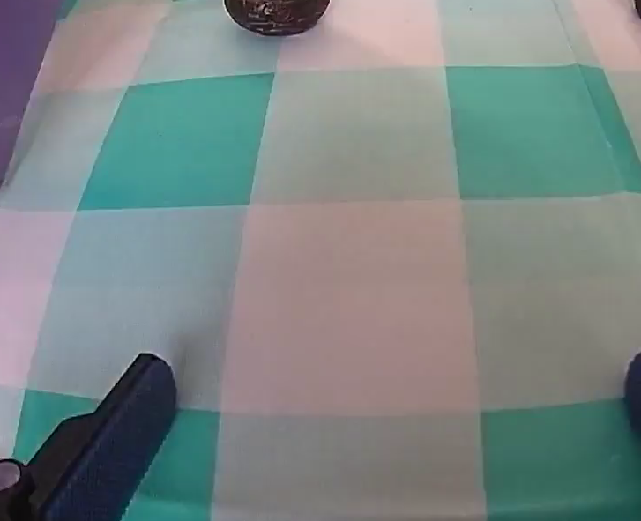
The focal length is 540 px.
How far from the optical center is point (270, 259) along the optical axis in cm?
13.9

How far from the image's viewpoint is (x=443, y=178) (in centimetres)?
14.5

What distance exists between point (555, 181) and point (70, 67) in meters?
0.189

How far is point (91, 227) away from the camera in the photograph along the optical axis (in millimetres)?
152

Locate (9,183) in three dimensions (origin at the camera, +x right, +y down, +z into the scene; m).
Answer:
(-0.110, -0.023, 0.167)

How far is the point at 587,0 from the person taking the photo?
18.4cm

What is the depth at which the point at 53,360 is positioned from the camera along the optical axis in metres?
0.131

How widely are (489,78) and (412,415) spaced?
0.366 ft

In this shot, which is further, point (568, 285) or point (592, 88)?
point (592, 88)

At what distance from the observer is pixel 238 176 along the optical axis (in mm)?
155

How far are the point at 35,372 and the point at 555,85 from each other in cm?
17.9

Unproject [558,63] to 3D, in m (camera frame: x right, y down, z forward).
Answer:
(0.080, -0.067, 0.165)

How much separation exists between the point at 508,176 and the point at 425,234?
30 millimetres

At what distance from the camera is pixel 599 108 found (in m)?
0.152

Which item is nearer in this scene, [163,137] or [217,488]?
[217,488]

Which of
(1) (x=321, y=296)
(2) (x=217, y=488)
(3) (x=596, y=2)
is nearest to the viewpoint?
(2) (x=217, y=488)

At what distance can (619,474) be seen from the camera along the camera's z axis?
0.098 metres
